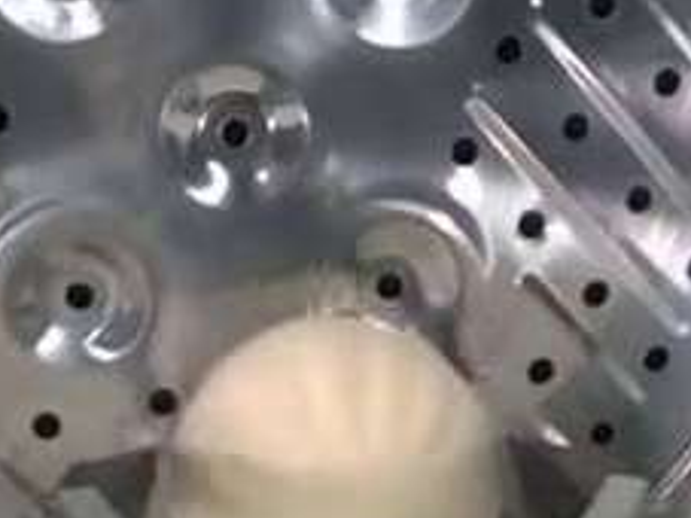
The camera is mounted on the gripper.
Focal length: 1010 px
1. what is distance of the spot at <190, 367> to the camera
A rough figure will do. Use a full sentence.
The distance from the camera to the spot at <190, 367> is 24 centimeters.
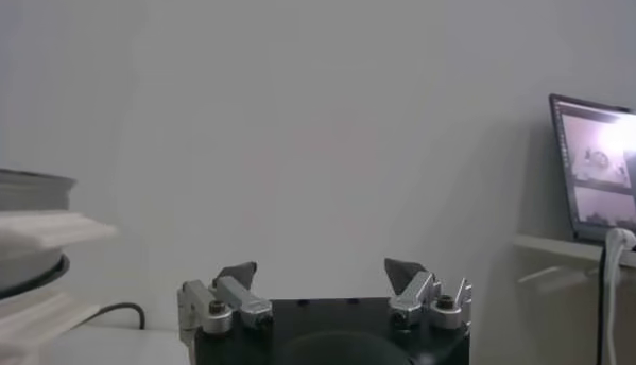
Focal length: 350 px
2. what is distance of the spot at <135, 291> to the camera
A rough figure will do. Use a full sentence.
The distance from the camera to the spot at <135, 291> is 52 centimeters.
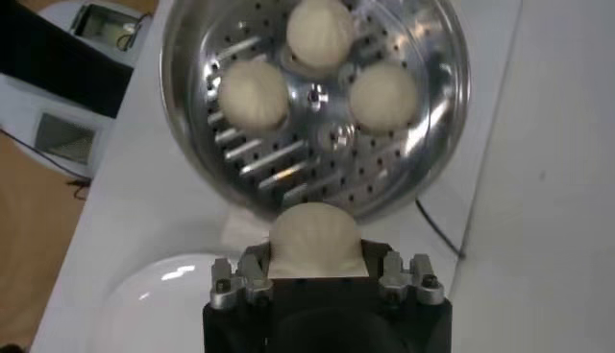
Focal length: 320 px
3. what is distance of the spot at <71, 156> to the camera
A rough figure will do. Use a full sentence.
The distance from the camera to the spot at <71, 156> is 103 centimeters.
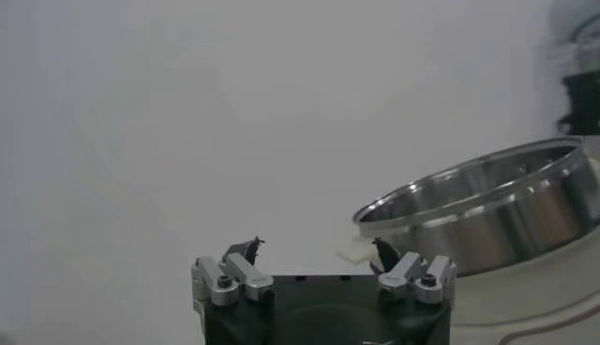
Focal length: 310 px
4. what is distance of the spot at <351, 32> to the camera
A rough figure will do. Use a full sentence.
The distance from the camera to the spot at <351, 32> is 73 centimeters.
